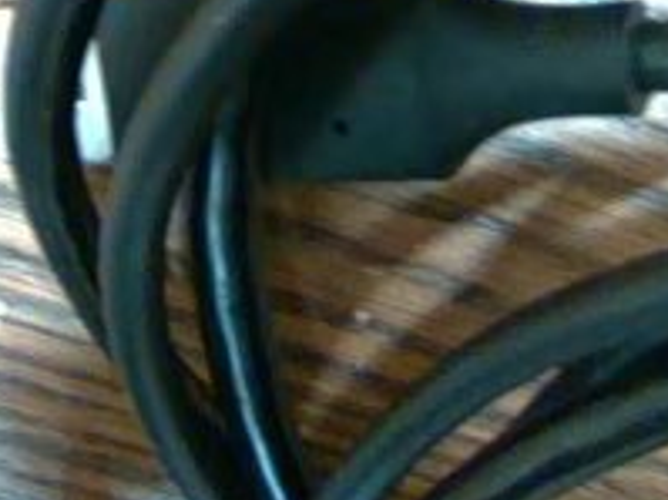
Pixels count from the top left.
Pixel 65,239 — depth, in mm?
Close to 77 mm.
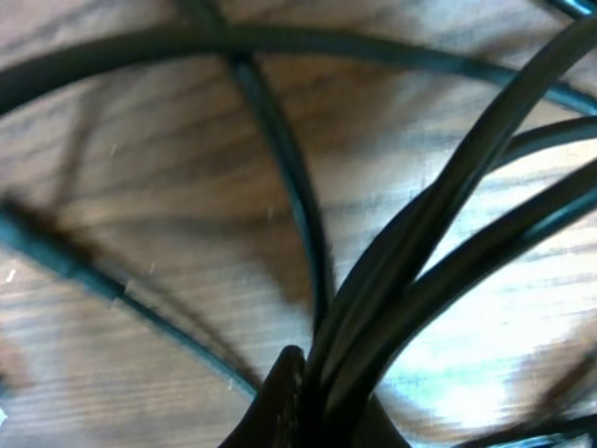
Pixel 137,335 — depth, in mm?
Close to 117 mm.
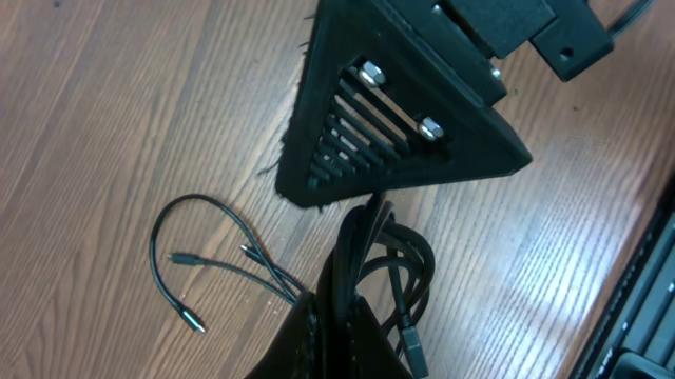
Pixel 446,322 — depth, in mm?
Close to 330 mm.
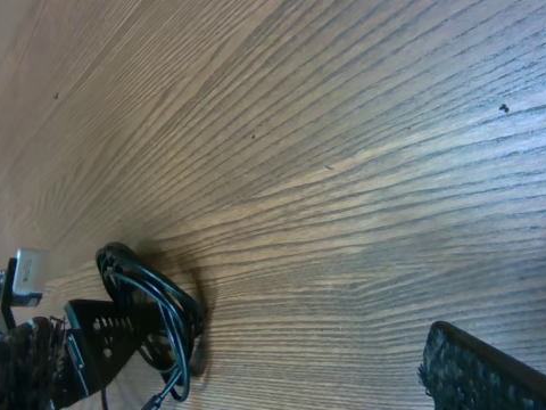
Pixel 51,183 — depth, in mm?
Close to 486 mm.
